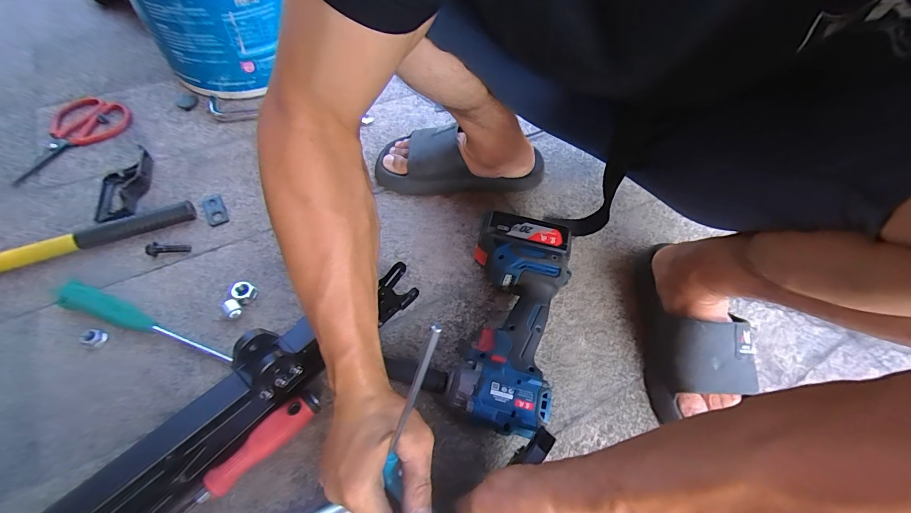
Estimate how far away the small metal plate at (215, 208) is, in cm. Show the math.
Edge pixels: (208, 196), (220, 225)
True size ≈ 4.5 cm
Apparent size = √((220 − 208)² + (225 − 196)²) = 31 px
Focal length ≈ 390 px
Distance = focal length × true size / apparent size = 390 × 4.5 / 31 = 56.6 cm
